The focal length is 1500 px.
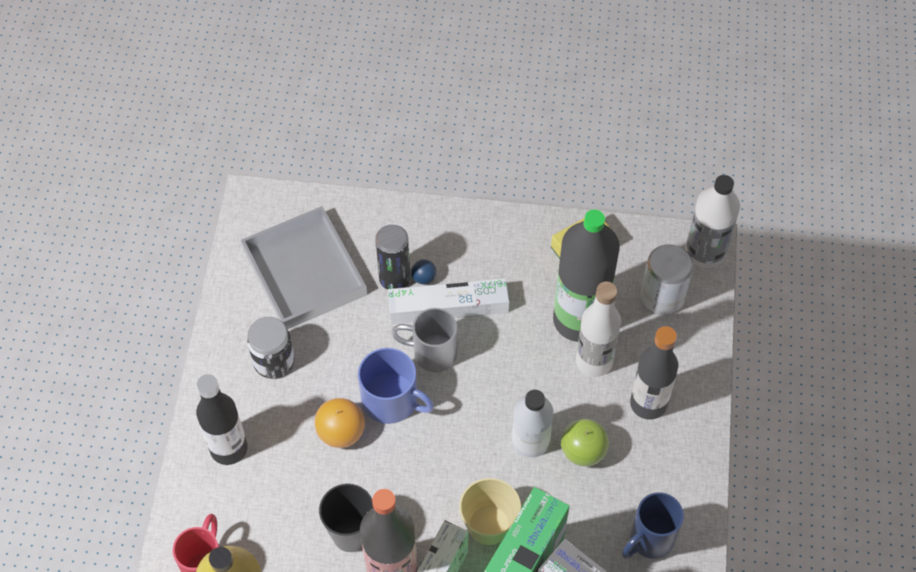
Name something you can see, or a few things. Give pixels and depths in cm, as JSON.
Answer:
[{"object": "mug", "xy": [655, 526], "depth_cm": 228.1}, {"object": "jar", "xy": [270, 347], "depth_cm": 232.6}]

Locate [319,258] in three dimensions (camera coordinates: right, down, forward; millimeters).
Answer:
(-232, -46, 2515)

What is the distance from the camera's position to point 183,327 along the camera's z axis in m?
3.467

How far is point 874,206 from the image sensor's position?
3630 mm

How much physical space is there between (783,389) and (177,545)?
1675 mm

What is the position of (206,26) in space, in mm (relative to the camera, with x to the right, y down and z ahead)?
(-655, -675, 3903)

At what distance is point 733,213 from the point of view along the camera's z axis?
2.382 metres

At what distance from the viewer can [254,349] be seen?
7.657 feet

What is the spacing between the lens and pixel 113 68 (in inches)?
151.04

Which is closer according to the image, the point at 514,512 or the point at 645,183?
the point at 514,512

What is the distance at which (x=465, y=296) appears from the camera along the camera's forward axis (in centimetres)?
243.9

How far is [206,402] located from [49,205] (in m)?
1.630

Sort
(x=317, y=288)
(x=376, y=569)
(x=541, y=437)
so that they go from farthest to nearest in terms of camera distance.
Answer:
(x=317, y=288)
(x=541, y=437)
(x=376, y=569)

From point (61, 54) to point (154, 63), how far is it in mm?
242

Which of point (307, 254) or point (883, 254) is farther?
point (883, 254)

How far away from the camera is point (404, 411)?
2.349 meters

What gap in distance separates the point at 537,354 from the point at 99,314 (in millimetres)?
1427

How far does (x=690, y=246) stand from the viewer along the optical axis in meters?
2.486
